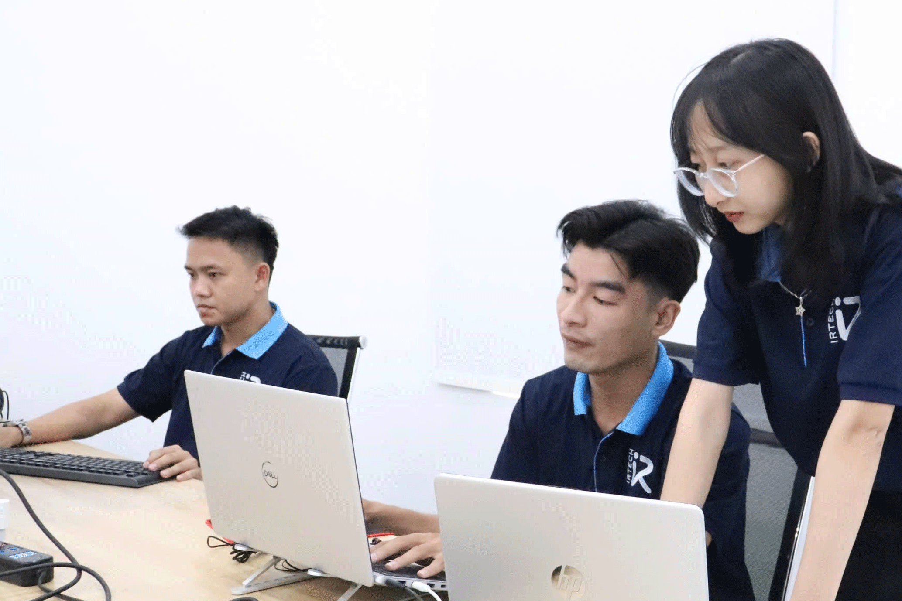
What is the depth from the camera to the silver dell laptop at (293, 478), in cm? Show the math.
Edges: (189, 371), (373, 584)
Real size across the view ≈ 37.7 cm
Apparent size = √((373 - 189)² + (584 - 371)²) = 281 px
Focal length ≈ 1020 px
Depth = focal length × real size / apparent size = 1020 × 37.7 / 281 = 136.8 cm
